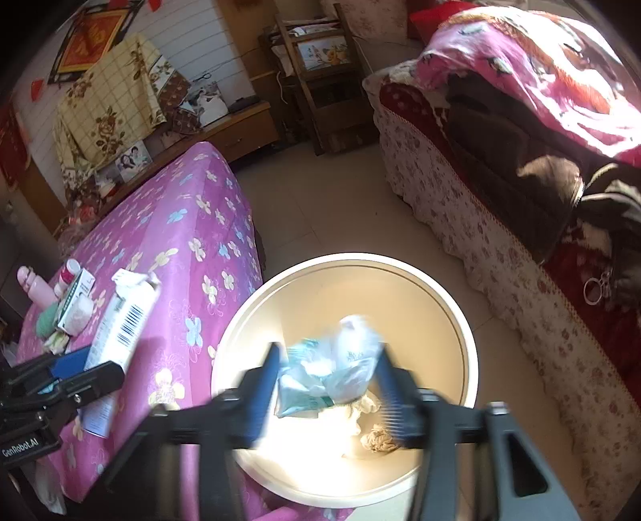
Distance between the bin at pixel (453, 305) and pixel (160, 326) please Roughly 275 mm.
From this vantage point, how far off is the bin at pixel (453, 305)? Roughly 213 mm.
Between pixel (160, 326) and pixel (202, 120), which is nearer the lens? Pixel (160, 326).
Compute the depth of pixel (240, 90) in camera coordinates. Roughly 1191 mm.
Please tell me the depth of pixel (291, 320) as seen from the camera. Roughly 328 mm.
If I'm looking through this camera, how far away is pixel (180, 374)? Roughly 172 mm.
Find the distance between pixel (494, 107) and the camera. Roughly 233 mm.
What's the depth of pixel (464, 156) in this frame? Roughly 318 mm.
